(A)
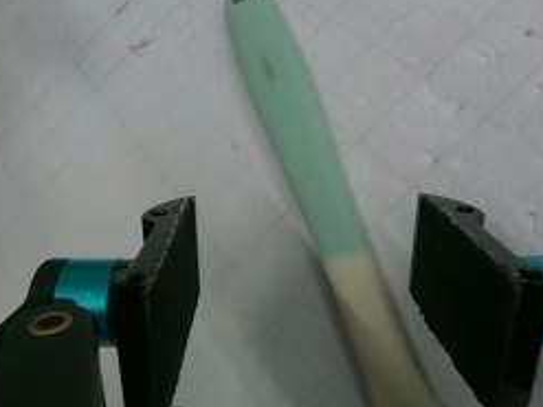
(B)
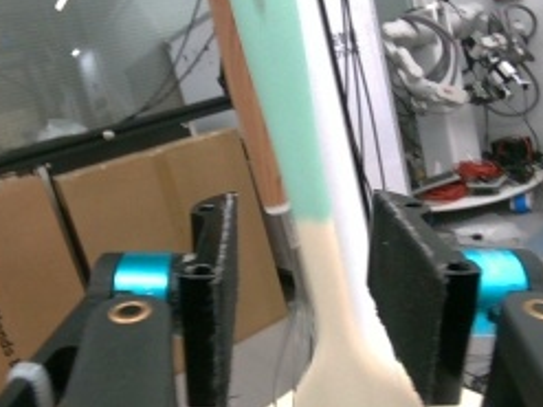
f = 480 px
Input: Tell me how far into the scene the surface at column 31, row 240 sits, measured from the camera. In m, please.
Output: About 1.617 m
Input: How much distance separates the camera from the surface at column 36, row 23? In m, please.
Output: About 2.470 m
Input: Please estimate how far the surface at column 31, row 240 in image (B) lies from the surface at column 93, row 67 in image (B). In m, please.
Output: About 1.362 m
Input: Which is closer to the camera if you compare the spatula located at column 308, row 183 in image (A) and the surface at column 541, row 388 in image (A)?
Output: The surface at column 541, row 388 in image (A)
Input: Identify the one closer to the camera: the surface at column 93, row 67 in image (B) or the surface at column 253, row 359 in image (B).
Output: The surface at column 253, row 359 in image (B)
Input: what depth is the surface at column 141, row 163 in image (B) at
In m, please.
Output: About 1.820 m
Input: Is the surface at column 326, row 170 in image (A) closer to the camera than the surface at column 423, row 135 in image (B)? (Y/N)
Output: Y
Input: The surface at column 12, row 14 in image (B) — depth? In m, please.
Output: About 2.411 m
